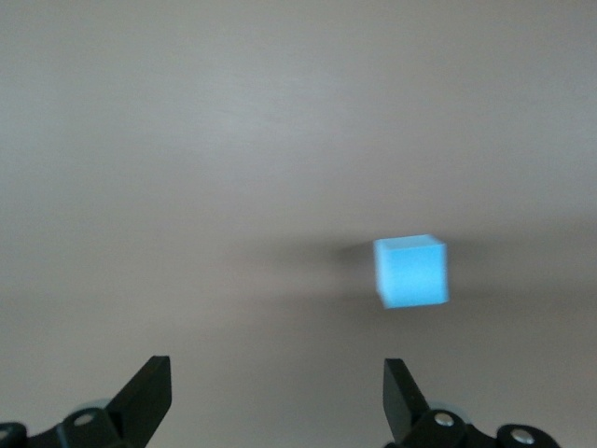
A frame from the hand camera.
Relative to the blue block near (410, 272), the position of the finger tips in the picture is lower.
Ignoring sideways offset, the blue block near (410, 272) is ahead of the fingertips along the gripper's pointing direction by 7.1in.
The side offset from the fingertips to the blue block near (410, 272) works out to 4.5in right.
